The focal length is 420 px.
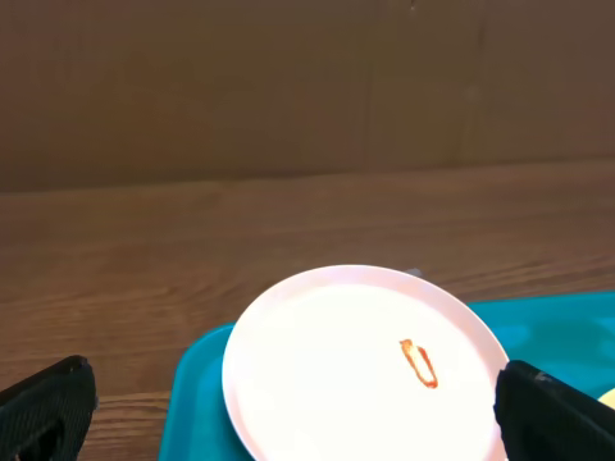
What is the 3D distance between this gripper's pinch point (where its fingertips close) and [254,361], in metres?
0.199

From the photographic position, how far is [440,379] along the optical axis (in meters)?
0.282

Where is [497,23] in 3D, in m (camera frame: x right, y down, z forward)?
(0.245, -0.266, 0.539)

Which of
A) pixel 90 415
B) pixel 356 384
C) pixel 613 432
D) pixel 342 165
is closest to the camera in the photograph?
pixel 613 432

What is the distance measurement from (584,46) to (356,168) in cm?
34.5

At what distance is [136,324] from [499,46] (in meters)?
0.553

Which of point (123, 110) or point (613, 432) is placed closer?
point (613, 432)

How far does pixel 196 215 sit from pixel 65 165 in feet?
0.800

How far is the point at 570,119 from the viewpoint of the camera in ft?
2.052

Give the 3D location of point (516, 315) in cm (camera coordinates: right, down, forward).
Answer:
(17.1, 7.0, 34.2)

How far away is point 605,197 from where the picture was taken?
53.7cm

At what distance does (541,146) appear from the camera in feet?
2.113

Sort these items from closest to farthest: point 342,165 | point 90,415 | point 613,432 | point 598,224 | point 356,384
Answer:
1. point 613,432
2. point 90,415
3. point 356,384
4. point 598,224
5. point 342,165

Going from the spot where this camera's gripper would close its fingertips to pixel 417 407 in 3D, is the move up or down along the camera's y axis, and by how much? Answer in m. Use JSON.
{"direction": "down", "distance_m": 0.081}

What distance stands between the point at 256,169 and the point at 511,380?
1.822 feet

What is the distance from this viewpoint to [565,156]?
0.659 m

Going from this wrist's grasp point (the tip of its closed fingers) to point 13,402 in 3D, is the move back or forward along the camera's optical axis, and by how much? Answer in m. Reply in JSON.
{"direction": "back", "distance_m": 0.027}

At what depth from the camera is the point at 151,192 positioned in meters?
0.568

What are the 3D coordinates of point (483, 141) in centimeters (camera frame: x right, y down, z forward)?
(26.3, -13.3, 62.9)

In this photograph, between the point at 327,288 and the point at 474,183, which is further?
the point at 474,183

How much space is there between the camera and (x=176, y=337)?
33.2 centimetres

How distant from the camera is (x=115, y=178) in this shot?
0.610 m

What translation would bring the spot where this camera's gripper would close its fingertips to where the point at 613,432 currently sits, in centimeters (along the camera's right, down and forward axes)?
(5.0, -0.3, -3.1)

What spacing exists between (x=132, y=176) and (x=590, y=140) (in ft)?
2.294

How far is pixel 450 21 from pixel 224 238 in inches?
15.49

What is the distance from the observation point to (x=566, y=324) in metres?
0.338

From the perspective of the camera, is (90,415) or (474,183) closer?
(90,415)
